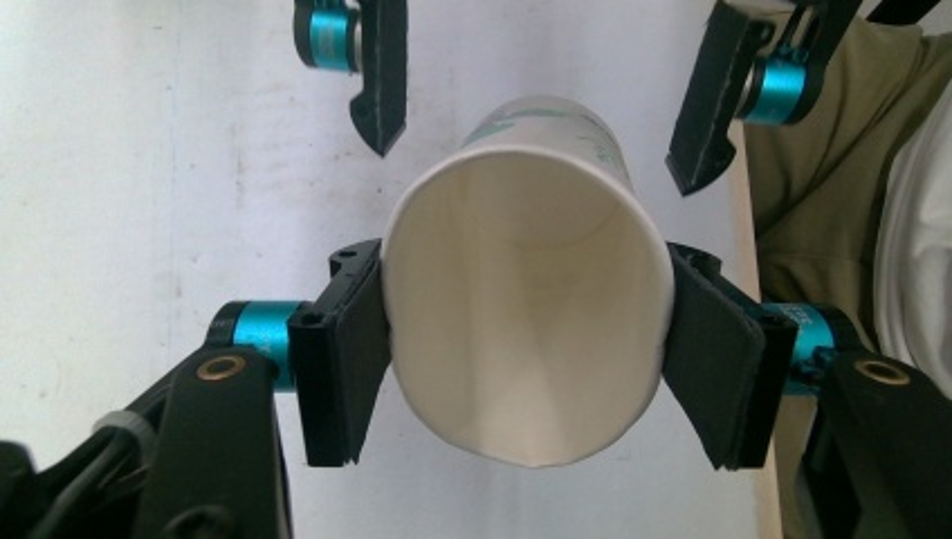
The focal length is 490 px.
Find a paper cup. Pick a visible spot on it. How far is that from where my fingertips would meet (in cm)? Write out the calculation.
Where the fingertips would meet: at (517, 301), depth ≈ 11.4 cm
Paper cup: at (531, 279), depth ≈ 15.8 cm
Forward = object depth - fingertip depth = 15.8 - 11.4 = 4.4 cm
Right of the fingertips ≈ 0.8 cm
Down from the fingertips ≈ -0.4 cm
Straight-line distance = sqrt(forward^2 + right^2 + down^2) = sqrt(4.4^2 + 0.8^2 + (-0.4)^2) = 4.5 cm
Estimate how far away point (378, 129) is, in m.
0.123
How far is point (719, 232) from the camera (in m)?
0.246
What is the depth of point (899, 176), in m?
0.291
